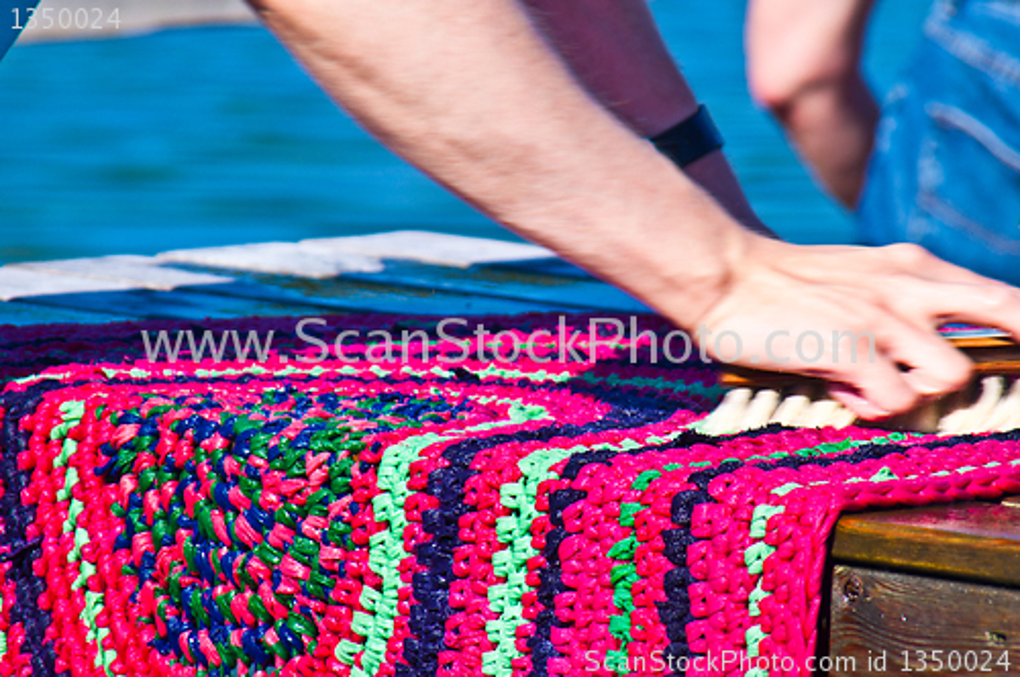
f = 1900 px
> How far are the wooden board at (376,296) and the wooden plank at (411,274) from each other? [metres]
0.12
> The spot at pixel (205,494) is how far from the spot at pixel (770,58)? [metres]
0.59
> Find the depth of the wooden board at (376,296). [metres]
1.67
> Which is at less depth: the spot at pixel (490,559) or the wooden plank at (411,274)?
spot at pixel (490,559)
